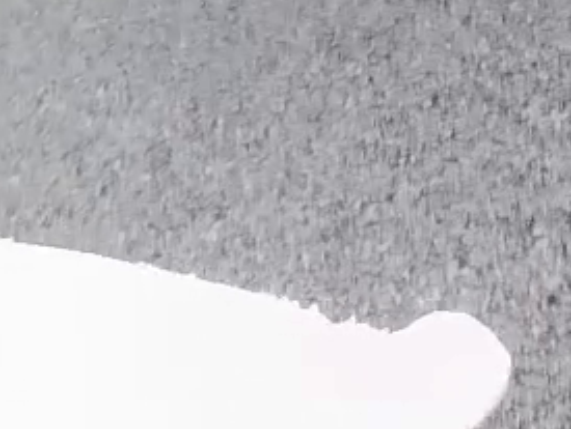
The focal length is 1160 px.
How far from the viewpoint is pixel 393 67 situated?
0.238 m

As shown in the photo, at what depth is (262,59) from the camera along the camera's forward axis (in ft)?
0.865

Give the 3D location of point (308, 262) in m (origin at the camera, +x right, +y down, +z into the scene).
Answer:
(0.004, 0.009, 0.222)

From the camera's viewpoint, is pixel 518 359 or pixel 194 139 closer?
pixel 518 359

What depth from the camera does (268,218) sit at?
9.22 inches

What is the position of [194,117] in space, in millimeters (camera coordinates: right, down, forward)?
(-21, -23, 266)

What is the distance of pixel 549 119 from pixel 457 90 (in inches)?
0.90

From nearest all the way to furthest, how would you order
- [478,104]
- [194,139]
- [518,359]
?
[518,359] → [478,104] → [194,139]

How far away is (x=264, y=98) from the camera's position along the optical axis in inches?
10.06

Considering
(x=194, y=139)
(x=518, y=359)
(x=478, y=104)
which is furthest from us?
(x=194, y=139)

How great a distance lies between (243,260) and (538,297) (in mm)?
66

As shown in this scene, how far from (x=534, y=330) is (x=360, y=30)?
3.60 inches

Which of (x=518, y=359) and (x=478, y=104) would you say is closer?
(x=518, y=359)

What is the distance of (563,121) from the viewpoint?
20.6cm

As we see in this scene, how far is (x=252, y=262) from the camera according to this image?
0.756 ft

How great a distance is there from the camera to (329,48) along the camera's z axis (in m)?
0.253

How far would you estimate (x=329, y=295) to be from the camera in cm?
21.5

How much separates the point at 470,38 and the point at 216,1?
0.081 m

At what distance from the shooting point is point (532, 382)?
0.181 meters

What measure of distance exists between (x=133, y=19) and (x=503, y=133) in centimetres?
12.9

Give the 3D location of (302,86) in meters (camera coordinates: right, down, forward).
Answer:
(0.003, -0.028, 0.251)

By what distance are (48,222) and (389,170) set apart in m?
0.096
